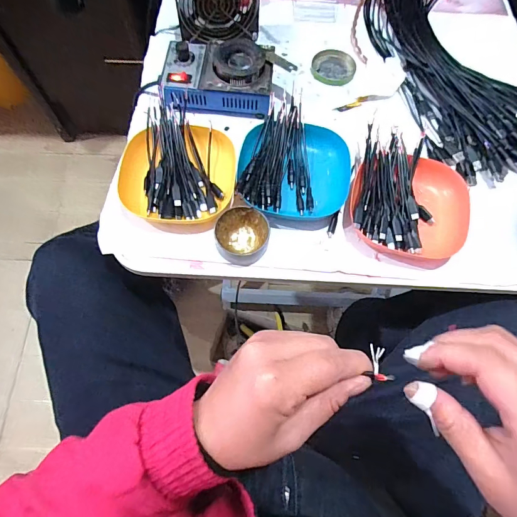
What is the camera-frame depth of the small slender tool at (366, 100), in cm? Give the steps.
Edges: (336, 111), (392, 95)
True span parallel to the image plane ≈ 8.6 cm
Span in pixels = √((392 − 336)² + (111 − 95)²) = 58 px
Focal length ≈ 370 px
Depth = focal length × true span ÷ span in pixels = 370 × 8.6 ÷ 58 = 54.9 cm
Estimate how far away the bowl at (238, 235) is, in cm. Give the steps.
Edges: (242, 205), (242, 265)
True span parallel to the image plane ≈ 7.0 cm
Span in pixels = 265 − 205 = 60 px
Depth = focal length × true span ÷ span in pixels = 370 × 7.0 ÷ 60 = 43.2 cm
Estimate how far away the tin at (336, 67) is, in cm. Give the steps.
Edges: (310, 68), (356, 68)
True span parallel to the image plane ≈ 7.0 cm
Span in pixels = 356 − 310 = 46 px
Depth = focal length × true span ÷ span in pixels = 370 × 7.0 ÷ 46 = 56.3 cm
